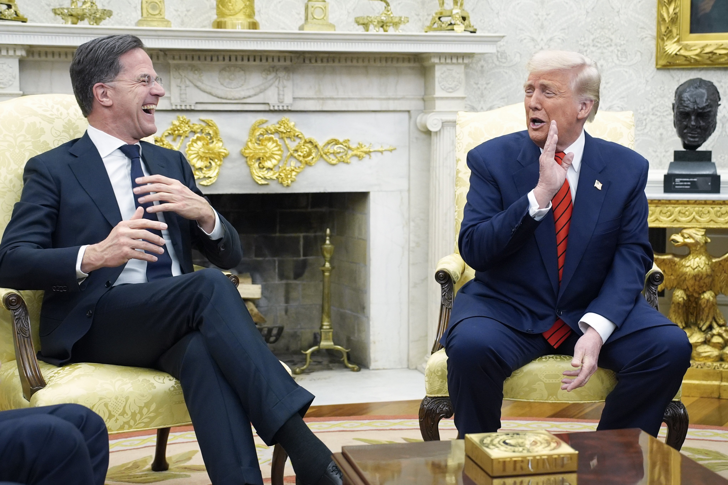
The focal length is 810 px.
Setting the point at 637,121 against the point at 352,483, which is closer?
the point at 352,483

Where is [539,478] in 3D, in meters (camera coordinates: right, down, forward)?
(0.28, 0.38, 1.31)

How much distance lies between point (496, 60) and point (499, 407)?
2.17 meters

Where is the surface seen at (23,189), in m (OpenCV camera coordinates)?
(-0.87, -0.14, 2.09)

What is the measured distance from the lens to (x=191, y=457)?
8.43 ft

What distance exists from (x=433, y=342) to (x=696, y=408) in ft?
3.72

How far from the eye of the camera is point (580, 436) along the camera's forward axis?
1.51m

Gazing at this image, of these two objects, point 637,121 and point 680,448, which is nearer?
point 680,448

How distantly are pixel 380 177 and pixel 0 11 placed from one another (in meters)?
1.67

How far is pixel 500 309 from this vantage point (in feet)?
6.96

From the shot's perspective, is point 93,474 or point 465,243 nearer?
point 93,474

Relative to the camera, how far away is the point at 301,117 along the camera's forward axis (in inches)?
139

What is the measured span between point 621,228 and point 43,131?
5.34 ft

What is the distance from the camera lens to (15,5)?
3127 mm

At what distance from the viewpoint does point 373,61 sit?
11.6ft

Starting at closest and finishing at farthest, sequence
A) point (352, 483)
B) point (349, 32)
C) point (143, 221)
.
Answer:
point (352, 483) < point (143, 221) < point (349, 32)

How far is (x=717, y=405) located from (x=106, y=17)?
2866 millimetres

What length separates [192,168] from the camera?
3426 mm

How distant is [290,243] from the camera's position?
4.02 m

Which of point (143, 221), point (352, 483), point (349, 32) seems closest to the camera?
point (352, 483)

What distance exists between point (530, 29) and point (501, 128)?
1.31 meters

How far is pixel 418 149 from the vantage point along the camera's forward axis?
12.1 feet

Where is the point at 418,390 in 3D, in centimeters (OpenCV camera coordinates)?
(23, 63, 346)
